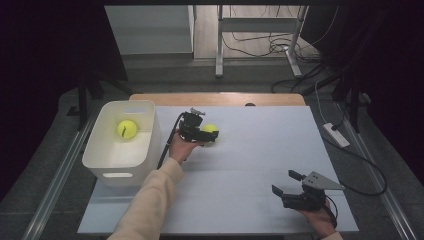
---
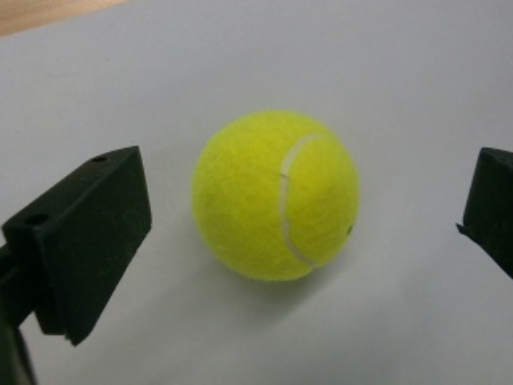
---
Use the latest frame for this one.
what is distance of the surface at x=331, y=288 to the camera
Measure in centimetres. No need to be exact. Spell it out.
Fifteen centimetres
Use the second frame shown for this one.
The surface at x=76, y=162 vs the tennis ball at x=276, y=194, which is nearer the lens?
The tennis ball at x=276, y=194
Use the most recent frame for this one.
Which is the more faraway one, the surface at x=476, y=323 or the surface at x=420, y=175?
The surface at x=420, y=175
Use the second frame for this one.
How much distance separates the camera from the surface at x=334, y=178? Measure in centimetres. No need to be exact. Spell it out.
Twelve centimetres
